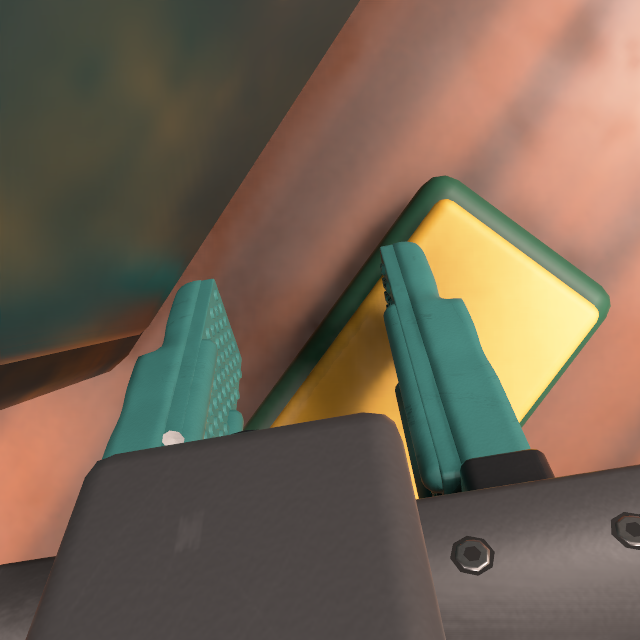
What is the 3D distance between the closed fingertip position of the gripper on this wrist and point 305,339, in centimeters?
4.5

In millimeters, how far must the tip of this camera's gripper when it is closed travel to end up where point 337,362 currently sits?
21

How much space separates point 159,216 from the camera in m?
0.11

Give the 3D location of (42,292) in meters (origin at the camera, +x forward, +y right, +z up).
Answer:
(0.082, -0.039, 0.004)

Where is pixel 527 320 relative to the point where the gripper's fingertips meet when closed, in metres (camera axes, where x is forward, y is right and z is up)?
(0.008, 0.063, -0.004)

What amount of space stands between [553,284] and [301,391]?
3.08 inches

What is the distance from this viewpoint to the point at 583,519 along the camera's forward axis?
0.07m

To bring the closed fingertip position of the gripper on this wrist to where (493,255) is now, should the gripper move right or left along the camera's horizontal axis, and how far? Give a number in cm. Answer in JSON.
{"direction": "right", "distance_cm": 5.3}

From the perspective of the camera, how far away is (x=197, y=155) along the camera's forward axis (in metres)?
0.10

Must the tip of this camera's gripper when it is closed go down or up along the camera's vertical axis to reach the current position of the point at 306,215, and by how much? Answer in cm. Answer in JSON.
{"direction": "up", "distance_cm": 3.2}

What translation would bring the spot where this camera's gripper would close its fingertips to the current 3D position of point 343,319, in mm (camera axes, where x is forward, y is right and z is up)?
(18, 11, -4)

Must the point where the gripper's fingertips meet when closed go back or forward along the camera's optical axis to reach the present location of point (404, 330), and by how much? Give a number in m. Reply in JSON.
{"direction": "back", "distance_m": 0.040}

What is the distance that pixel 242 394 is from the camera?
20.4cm

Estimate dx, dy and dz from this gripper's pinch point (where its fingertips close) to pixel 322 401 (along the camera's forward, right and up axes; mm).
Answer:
(11, 4, -27)

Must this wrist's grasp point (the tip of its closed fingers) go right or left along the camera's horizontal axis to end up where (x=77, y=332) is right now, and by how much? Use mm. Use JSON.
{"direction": "left", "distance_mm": 40}

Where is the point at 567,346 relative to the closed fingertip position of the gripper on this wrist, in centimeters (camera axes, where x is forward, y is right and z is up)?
(0.8, 7.4, -1.1)

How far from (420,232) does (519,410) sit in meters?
0.06

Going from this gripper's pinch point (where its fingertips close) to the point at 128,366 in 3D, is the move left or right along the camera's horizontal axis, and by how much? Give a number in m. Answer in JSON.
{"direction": "left", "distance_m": 0.063}

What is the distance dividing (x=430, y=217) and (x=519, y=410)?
61 mm

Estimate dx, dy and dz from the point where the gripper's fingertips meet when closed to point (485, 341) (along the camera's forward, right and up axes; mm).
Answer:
(9, 51, -10)
